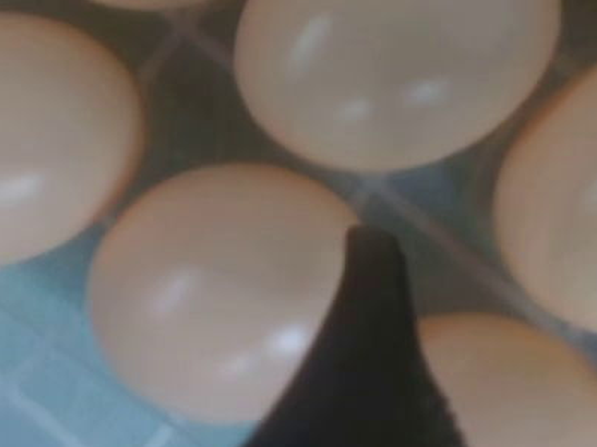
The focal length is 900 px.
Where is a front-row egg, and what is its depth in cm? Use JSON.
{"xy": [216, 273], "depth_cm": 14.2}
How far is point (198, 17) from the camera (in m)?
0.181
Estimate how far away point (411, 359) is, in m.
0.080
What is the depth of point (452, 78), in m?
0.135
